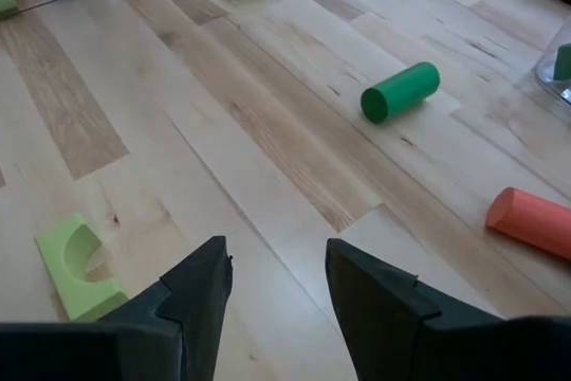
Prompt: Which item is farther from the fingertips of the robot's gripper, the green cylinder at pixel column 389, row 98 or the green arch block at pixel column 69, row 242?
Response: The green cylinder

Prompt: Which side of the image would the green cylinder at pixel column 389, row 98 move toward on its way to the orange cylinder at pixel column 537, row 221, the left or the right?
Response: Right

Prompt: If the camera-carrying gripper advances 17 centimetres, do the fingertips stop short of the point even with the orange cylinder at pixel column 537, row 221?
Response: Nope

